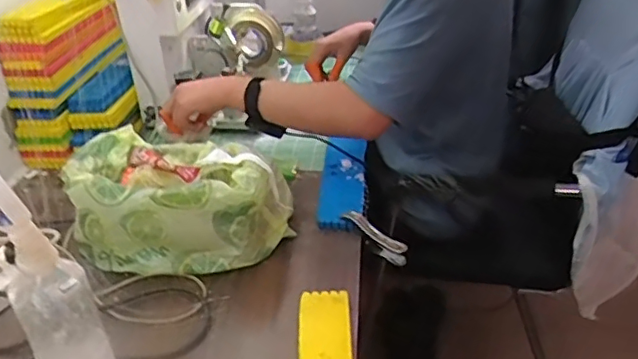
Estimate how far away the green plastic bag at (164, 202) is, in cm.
79.2
